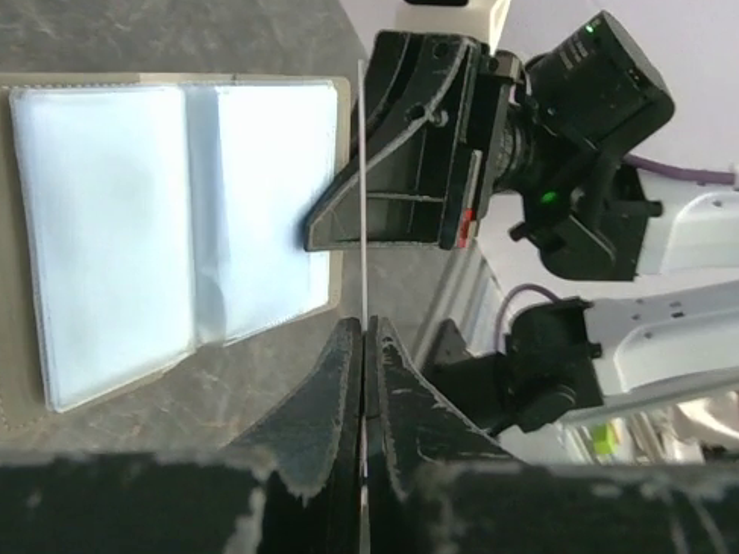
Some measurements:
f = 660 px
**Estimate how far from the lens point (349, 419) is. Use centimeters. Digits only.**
9.0

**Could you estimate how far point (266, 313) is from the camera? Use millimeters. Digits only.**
260

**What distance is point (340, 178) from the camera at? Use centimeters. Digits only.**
28.0

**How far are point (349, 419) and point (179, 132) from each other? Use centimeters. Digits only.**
14.9

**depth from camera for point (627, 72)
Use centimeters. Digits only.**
33.6

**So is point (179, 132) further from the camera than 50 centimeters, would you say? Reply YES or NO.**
NO.

